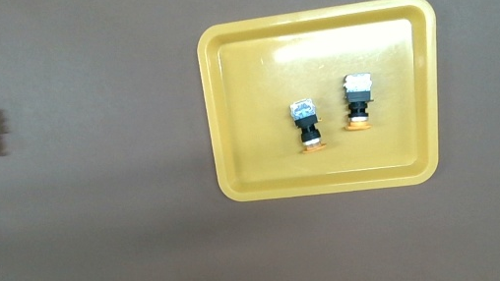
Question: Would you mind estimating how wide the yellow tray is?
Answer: Approx. 0.332 m

